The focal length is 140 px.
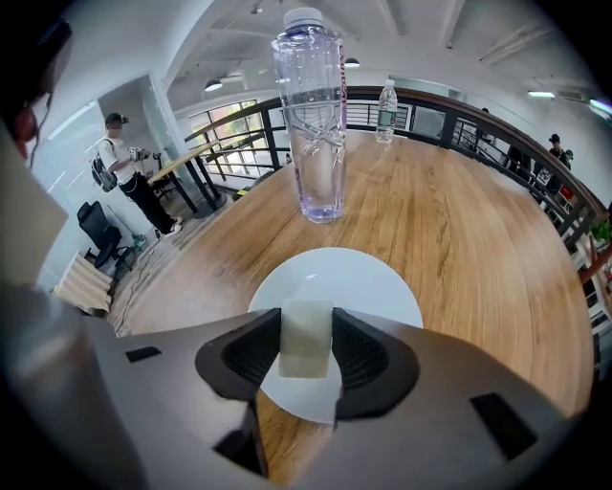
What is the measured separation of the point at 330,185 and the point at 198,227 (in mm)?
1828

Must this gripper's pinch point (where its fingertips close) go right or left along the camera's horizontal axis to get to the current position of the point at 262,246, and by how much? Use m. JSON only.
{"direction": "left", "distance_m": 0.051}

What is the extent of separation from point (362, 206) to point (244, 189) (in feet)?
2.777

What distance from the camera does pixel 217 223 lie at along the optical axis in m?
0.232

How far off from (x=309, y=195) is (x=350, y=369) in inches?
7.00

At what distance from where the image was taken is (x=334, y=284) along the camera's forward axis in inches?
5.33

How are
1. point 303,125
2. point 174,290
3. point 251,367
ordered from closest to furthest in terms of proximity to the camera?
point 251,367, point 303,125, point 174,290

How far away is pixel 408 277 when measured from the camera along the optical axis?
0.133 m

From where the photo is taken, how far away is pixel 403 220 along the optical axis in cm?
18.2

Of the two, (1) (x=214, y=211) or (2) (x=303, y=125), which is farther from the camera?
(1) (x=214, y=211)

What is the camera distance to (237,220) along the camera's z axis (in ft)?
0.751

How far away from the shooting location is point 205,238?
211 mm

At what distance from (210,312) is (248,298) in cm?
4.9

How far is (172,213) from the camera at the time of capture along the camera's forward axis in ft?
5.974

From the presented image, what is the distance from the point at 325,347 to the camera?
87 millimetres

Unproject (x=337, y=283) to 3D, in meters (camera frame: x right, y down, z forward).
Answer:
(0.029, 0.040, 0.135)

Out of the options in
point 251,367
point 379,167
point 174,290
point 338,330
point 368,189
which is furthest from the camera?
point 379,167

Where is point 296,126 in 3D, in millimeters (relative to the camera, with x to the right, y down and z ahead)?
(-9, -108, 115)

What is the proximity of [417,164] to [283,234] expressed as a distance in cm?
38.4

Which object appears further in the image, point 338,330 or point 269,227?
point 269,227

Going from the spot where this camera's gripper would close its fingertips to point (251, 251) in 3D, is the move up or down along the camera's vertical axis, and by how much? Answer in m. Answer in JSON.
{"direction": "up", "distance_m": 0.041}

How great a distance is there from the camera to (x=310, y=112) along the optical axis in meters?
0.099

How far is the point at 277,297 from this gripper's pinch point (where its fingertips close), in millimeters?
34

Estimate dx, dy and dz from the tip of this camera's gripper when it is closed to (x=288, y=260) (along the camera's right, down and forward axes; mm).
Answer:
(-13, -33, 47)

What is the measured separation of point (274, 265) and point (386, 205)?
18.7 cm

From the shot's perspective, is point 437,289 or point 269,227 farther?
point 269,227

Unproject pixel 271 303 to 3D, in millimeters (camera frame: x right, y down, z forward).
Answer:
(-34, 59, 129)
